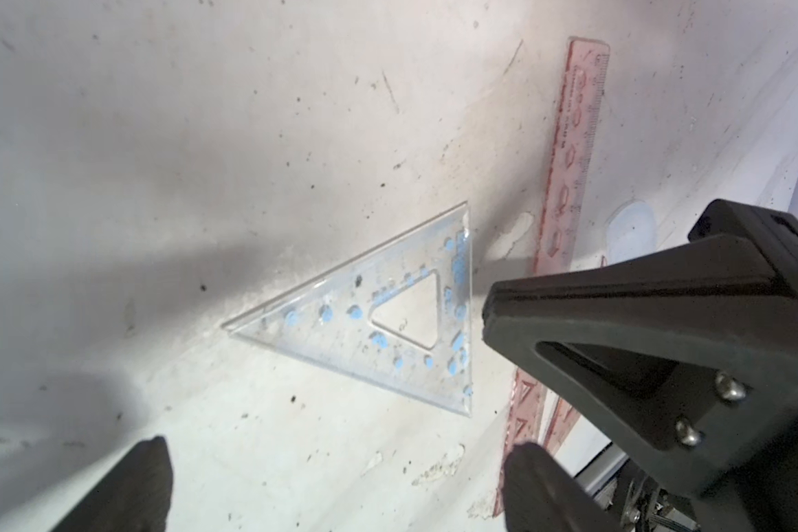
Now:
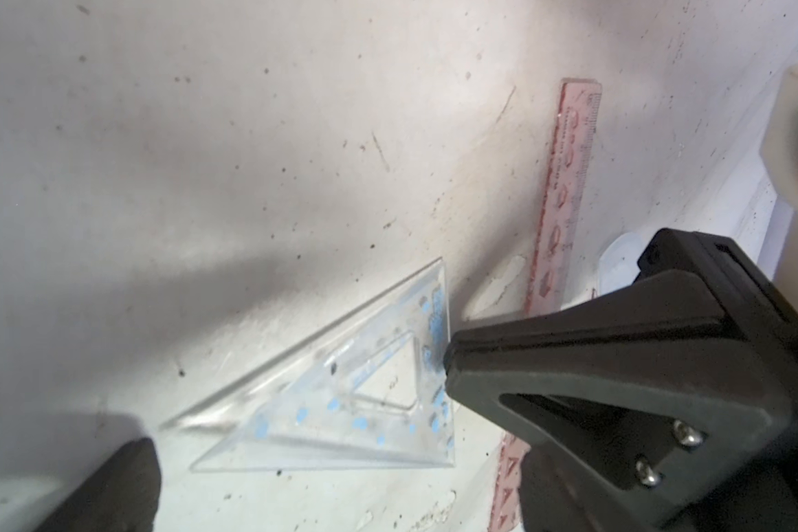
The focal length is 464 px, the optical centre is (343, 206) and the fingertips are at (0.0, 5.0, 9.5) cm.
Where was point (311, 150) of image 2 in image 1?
[324, 83]
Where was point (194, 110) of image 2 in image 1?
[216, 32]
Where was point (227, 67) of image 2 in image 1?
out of view
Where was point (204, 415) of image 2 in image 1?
[225, 330]
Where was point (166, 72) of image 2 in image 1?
out of view
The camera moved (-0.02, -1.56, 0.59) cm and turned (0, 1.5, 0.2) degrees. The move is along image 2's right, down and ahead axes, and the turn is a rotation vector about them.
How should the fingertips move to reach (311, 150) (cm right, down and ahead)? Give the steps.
In image 1: (324, 83)
Lens distortion: small
Corrected for the turn = (324, 83) rotated by (0, -1.5, -0.2) degrees = (311, 83)
Disparity in y = 83 - 150 = -67 px
Pixels from centre = 83 - 206 = -123 px
Depth = (focal length * move down - pixels from centre * move ahead) / disparity = (464 * (-1.56) - (-123) * 0.59) / (-67) = (-723.84 - (-72.57)) / (-67) = -651.27 / (-67) = 9.7 cm
Right of the camera = (x - centre x) * depth / focal length = (311 - 343) * 9.7 / 464 = -0.7 cm
Down from the camera = (y - centre y) * depth / focal length = (150 - 206) * 9.7 / 464 = -1.2 cm
Offset = (right, down, depth) - fingertips = (-0.7, -1.2, 9.7) - (0.0, 5.0, 9.5) = (-0.7, -6.2, 0.2) cm
Is that point where the fingertips would close? no
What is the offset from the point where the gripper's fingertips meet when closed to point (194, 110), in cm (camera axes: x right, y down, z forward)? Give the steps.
In image 1: (216, 32)
Lens distortion: small, but non-square pixels can throw off triangulation
Estimated depth ~ 8.6 cm
Right of the camera = (x - centre x) * depth / focal length = (194 - 343) * 8.6 / 464 = -2.8 cm
Down from the camera = (y - centre y) * depth / focal length = (110 - 206) * 8.6 / 464 = -1.8 cm
Offset = (right, down, depth) - fingertips = (-2.8, -1.8, 8.6) - (0.0, 5.0, 9.5) = (-2.8, -6.8, -0.9) cm
Is that point where the fingertips would close? no
